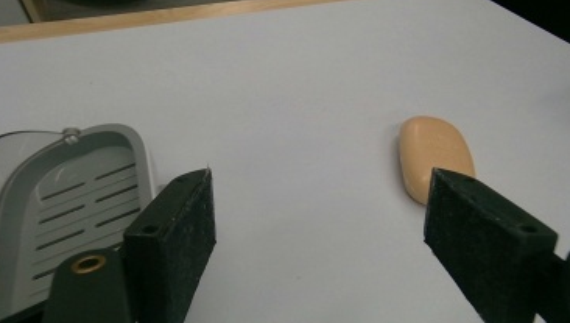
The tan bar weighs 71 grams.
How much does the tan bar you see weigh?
The tan bar weighs 71 grams.

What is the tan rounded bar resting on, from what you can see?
on the white surface

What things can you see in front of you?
I can see a tan, rounded bar that looks like soap, a grey slotted tray and a white surface with a wooden edge, along with my dark gripper jaws.

Estimate depth: the soap at pixel 432,156. Tell me briefly.
It's 257 millimetres away.

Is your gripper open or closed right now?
Your gripper is open.

Need depth of point 276,258 from the camera. Tell me briefly.
The camera is 216 millimetres from point 276,258.

